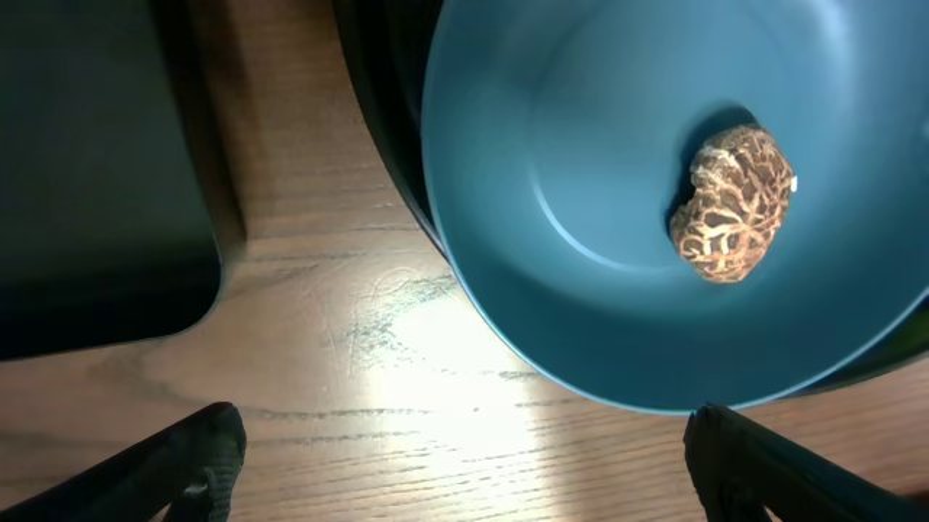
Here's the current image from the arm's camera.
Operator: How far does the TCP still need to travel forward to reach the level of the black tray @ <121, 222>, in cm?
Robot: 10.2 cm from the fingertips.
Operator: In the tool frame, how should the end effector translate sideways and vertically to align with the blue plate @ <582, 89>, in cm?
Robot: You'd move 4.6 cm to the right and 5.2 cm up.
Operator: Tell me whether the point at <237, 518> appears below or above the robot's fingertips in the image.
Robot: The point at <237, 518> appears below the robot's fingertips in the image.
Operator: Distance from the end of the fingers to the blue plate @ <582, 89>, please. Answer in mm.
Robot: Something like 144 mm.
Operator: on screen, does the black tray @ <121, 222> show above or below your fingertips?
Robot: In the 2D image, the black tray @ <121, 222> is above the fingertips.
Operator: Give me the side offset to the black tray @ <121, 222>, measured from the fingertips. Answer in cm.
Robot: About 13.7 cm to the left, I think.
